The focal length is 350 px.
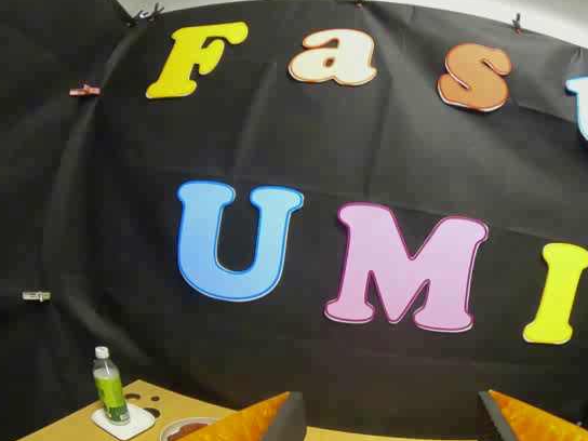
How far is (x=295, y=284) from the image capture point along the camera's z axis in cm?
80.3

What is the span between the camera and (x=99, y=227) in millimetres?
978

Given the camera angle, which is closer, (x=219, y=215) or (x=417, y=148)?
(x=417, y=148)

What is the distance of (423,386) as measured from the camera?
715 mm

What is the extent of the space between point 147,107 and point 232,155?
0.37 metres

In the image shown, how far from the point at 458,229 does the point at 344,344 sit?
402mm

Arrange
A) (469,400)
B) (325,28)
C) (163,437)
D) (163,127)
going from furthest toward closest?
(163,127) > (325,28) > (469,400) > (163,437)

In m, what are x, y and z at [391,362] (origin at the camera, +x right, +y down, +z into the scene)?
(0.214, 0.379, 0.738)

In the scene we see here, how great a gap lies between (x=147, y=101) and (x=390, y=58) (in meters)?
0.69

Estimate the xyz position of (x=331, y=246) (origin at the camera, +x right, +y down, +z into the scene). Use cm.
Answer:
(8.2, 6.7, 78.3)

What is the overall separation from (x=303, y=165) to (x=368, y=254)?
0.897 ft

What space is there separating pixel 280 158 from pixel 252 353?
0.55m

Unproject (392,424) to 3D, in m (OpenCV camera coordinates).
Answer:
(0.216, 0.587, 0.728)

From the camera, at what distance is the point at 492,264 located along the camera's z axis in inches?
27.29

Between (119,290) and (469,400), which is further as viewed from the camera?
(119,290)

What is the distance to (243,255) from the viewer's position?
83.8cm

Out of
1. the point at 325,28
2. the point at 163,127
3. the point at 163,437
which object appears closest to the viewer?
the point at 163,437

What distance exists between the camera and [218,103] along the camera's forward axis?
874mm

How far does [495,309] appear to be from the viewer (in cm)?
68.5

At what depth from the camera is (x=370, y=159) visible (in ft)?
2.53

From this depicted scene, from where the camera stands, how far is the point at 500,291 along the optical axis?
0.69 m

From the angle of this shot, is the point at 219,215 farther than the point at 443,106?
Yes

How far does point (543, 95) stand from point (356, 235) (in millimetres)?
631
